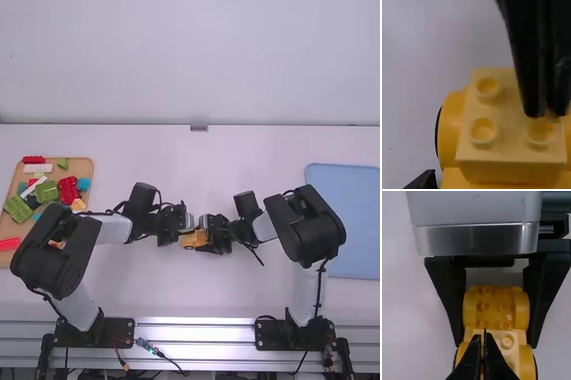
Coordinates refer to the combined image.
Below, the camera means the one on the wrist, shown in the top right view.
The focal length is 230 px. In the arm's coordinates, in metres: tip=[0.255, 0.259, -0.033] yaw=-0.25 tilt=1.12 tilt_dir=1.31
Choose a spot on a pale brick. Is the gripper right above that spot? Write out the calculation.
Pale brick: at (512, 152)
Spot straight below the gripper: (510, 182)
Gap right in the image ≈ 0.000 m
Gap up in the image ≈ -0.001 m
Image right, in the arm's axes = (cos(yaw), sin(yaw)) = (cos(-0.25), sin(-0.25)) = (0.969, -0.247)
Image up, in the arm's axes = (-sin(yaw), cos(yaw)) = (0.247, 0.969)
Move = gap right × image right + gap up × image up = 0.000 × (0.969, -0.247) + (-0.001) × (0.247, 0.969) = (0.000, -0.001) m
Target = tip + move = (0.255, 0.259) + (0.000, -0.001) = (0.255, 0.258) m
Length of the move = √(0.000² + (-0.001)²) = 0.001 m
Lined up (within 0.02 m)? 0.001 < 0.02, so yes
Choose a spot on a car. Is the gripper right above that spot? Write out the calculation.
Car: at (456, 181)
Spot straight below the gripper: (510, 182)
Gap right in the image ≈ -0.020 m
Gap up in the image ≈ -0.003 m
Image right, in the arm's axes = (cos(yaw), sin(yaw)) = (cos(-0.25), sin(-0.25)) = (0.969, -0.247)
Image up, in the arm's axes = (-sin(yaw), cos(yaw)) = (0.247, 0.969)
Move = gap right × image right + gap up × image up = -0.020 × (0.969, -0.247) + (-0.003) × (0.247, 0.969) = (-0.020, 0.002) m
Target = tip + move = (0.255, 0.259) + (-0.020, 0.002) = (0.235, 0.261) m
Length of the move = √((-0.020)² + 0.002²) = 0.02010 m
Lined up (within 0.02 m)? 0.02010 ≥ 0.02, so no
